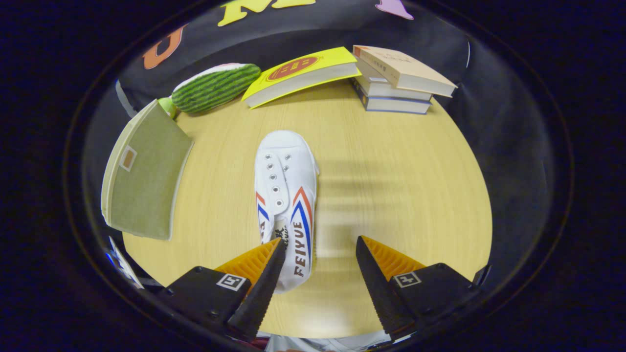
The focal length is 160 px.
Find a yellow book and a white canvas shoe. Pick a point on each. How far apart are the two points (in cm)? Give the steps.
Yellow book: pixel (324, 66), depth ≈ 22.7 cm
White canvas shoe: pixel (285, 166), depth ≈ 18.8 cm
Difference in the image plane ≈ 23.5 cm
Depth difference = 22.7 − 18.8 = 3.9 cm
Total distance = √(difference in the image plane² + depth difference²) = √(23.5² + 3.9²) = 23.8 cm
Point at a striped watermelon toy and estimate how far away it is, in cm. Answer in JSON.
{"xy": [209, 89], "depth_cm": 25.6}
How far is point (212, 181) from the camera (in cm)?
23.8
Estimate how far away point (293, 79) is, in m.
0.260
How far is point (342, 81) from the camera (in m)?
0.370
